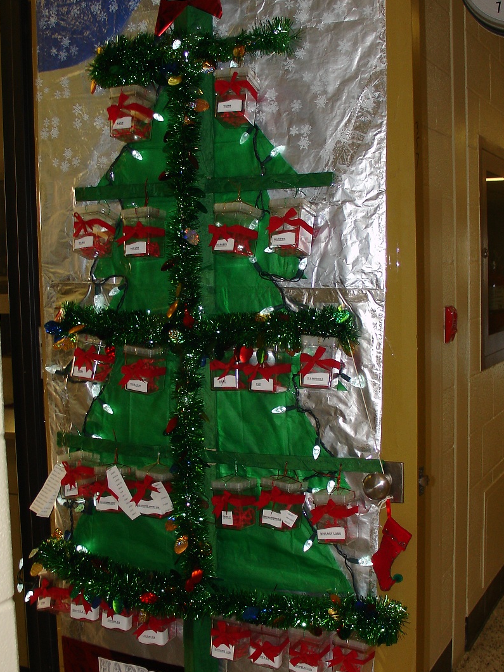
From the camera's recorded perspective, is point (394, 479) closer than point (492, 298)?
Yes

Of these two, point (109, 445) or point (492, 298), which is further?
point (492, 298)

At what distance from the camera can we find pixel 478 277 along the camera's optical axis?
2.91 meters

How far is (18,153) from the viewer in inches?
78.9

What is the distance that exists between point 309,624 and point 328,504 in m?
0.28

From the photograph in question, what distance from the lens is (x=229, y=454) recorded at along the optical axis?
1.74m

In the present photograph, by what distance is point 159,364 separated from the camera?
5.92 ft

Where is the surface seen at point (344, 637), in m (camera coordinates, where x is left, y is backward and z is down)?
(-0.21, -1.56, 0.69)

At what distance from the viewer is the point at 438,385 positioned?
7.86ft

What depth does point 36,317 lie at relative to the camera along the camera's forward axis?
6.61 feet

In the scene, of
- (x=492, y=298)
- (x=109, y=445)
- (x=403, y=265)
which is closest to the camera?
(x=403, y=265)

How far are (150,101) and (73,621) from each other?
4.79 ft

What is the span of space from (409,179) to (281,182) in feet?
1.00

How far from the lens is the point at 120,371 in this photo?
1880mm

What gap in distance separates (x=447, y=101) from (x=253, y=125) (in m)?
1.13

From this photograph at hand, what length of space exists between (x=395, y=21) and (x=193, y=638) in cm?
158

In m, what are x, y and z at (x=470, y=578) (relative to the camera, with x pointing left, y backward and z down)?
(-0.91, -2.83, 1.01)

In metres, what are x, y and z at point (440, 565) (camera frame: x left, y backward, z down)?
(-0.69, -2.47, 0.83)

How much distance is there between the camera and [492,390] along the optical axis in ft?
10.1

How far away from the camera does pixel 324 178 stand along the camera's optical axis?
1642 mm

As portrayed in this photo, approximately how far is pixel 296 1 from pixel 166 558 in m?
1.44

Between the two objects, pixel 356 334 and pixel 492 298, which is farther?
pixel 492 298

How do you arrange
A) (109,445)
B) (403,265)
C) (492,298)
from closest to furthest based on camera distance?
(403,265) → (109,445) → (492,298)
